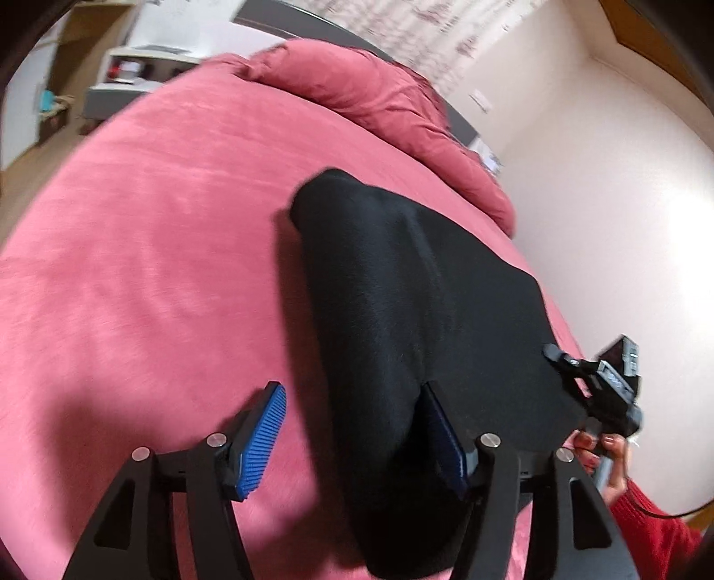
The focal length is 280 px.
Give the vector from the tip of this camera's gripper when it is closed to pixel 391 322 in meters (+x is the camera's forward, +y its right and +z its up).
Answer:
(0.003, 0.020, 0.029)

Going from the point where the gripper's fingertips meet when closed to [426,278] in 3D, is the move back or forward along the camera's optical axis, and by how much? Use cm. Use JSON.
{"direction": "forward", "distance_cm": 4.0}

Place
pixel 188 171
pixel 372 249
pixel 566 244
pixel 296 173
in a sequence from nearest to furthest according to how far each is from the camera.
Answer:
pixel 372 249 < pixel 188 171 < pixel 296 173 < pixel 566 244

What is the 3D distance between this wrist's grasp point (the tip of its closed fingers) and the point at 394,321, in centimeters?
3.7

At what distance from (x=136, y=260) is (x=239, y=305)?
78mm

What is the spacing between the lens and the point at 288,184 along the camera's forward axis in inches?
11.11

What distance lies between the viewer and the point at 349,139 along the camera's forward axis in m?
0.563

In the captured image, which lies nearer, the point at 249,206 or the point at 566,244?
the point at 249,206

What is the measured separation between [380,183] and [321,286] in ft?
1.293

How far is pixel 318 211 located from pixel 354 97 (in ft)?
2.708

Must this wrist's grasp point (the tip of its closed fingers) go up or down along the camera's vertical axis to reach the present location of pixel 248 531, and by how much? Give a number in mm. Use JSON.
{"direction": "down", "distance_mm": 63}

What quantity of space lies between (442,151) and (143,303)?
112.0cm

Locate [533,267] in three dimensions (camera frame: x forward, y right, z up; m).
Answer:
(1.562, 1.258, 0.300)

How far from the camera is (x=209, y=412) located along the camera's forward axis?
0.380 ft

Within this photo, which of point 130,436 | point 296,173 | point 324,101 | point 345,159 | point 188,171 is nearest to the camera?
point 130,436

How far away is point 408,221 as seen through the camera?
0.189m

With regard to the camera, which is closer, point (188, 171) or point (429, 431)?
point (429, 431)

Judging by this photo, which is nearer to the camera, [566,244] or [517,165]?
[566,244]

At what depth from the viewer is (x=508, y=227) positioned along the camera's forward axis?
1.304 metres

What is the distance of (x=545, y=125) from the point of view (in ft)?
4.642

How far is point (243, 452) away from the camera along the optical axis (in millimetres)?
71

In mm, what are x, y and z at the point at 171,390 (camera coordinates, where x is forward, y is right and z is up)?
(110, -88, -39)

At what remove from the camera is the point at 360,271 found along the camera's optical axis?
138 mm

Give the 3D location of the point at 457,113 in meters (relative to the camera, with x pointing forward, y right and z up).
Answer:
(1.424, 0.736, 1.375)

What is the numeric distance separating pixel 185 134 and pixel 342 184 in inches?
9.86

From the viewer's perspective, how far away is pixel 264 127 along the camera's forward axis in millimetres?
355

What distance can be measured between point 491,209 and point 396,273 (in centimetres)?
130.8
